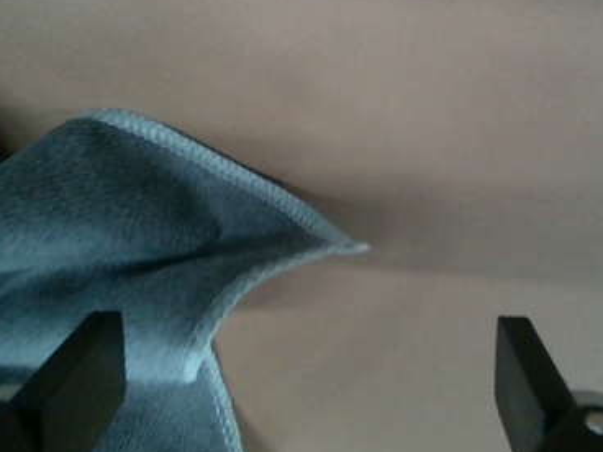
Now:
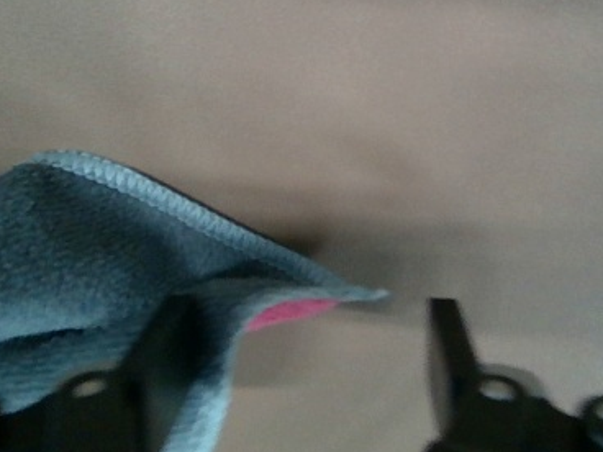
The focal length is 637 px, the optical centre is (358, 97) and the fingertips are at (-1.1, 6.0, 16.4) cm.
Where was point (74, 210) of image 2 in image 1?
[117, 156]
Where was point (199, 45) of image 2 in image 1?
[229, 17]
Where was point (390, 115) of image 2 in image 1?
[390, 85]
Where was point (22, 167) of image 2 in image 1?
[74, 120]
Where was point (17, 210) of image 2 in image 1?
[73, 153]
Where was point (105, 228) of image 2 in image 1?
[142, 172]
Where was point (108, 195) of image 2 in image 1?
[144, 145]
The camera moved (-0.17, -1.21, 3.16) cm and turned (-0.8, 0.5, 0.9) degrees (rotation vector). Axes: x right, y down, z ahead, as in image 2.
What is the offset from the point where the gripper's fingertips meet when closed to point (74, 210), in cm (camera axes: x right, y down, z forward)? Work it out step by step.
Match in image 1: (117, 156)
Lens distortion: small
Without the rotation = (117, 156) rotated by (0.8, -0.5, -0.9) degrees = (112, 151)
Shift in y = 151 - 210 = -59 px
Pixels from centre = 151 - 97 = 54 px
Depth = (focal length · move down - pixels from centre · move ahead) / shift = (637 · (-1.21) - 54 · 3.16) / (-59) = (-770.77 - 170.64) / (-59) = -941.41 / (-59) = 16.0 cm
Right of the camera = (x - centre x) · depth / focal length = (74 - 358) · 16.0 / 637 = -7.1 cm
Down from the camera = (y - centre y) · depth / focal length = (210 - 97) · 16.0 / 637 = 2.8 cm
Offset = (right, down, depth) - fingertips = (-7.1, 2.8, 16.0) - (-1.1, 6.0, 16.4) = (-6.0, -3.2, -0.4) cm
If I closed now, would that point be between the fingertips? no
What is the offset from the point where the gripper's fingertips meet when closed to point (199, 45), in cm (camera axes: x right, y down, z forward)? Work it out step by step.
Match in image 1: (229, 17)
Lens distortion: small
Without the rotation = (229, 17) rotated by (0.8, -0.5, -0.9) degrees = (222, 10)
Shift in y = 10 - 45 = -35 px
Pixels from centre = 10 - 97 = -87 px
Depth = (focal length · move down - pixels from centre · move ahead) / shift = (637 · (-1.21) - (-87) · 3.16) / (-35) = (-770.77 - (-274.92)) / (-35) = -495.85 / (-35) = 14.2 cm
Right of the camera = (x - centre x) · depth / focal length = (199 - 358) · 14.2 / 637 = -3.5 cm
Down from the camera = (y - centre y) · depth / focal length = (45 - 97) · 14.2 / 637 = -1.2 cm
Offset = (right, down, depth) - fingertips = (-3.5, -1.2, 14.2) - (-1.1, 6.0, 16.4) = (-2.4, -7.2, -2.2) cm
If I closed now, would that point be between the fingertips? no
